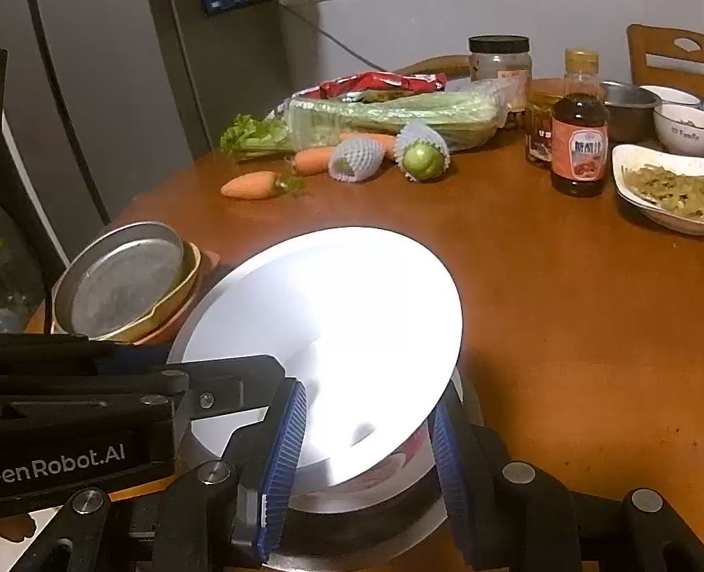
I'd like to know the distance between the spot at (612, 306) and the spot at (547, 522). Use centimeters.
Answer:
26.5
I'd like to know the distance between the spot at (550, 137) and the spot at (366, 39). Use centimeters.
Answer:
114.6
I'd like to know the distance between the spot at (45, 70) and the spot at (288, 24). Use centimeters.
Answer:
85.5
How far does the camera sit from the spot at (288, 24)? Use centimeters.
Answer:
133.2
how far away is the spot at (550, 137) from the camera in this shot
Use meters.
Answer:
0.427
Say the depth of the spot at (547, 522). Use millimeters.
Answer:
61
